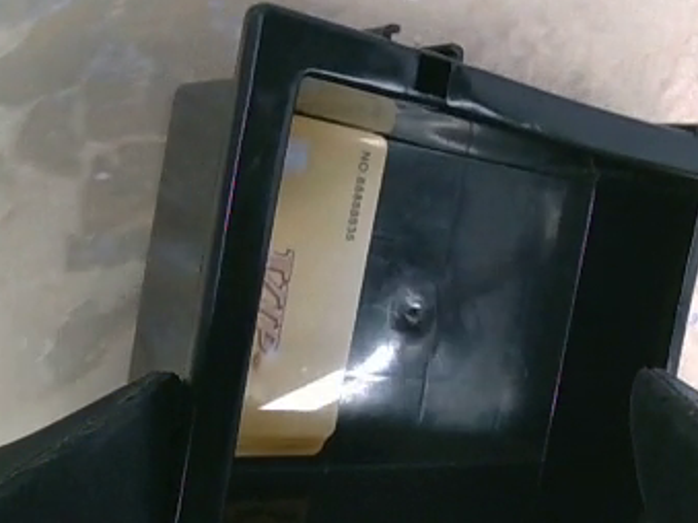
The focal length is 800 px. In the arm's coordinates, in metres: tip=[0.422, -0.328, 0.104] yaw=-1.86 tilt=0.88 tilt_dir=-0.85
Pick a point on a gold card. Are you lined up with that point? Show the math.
Gold card: pixel (305, 311)
Spot straight below the gripper: (296, 336)
Gap right in the picture ≈ 0.001 m
Gap up in the picture ≈ 0.006 m
Picture right, in the arm's axes = (cos(yaw), sin(yaw)) = (cos(-1.86), sin(-1.86)) = (-0.285, -0.958)
Picture up, in the arm's axes = (-sin(yaw), cos(yaw)) = (0.958, -0.285)
Move = gap right × picture right + gap up × picture up = 0.001 × (-0.285, -0.958) + 0.006 × (0.958, -0.285) = (0.005, -0.003) m
Goal = tip + move = (0.422, -0.328) + (0.005, -0.003) = (0.427, -0.331) m
Length of the move = √(0.005² + (-0.003)²) = 0.006 m
Lined up (within 0.02 m)? 0.006 < 0.02, so yes
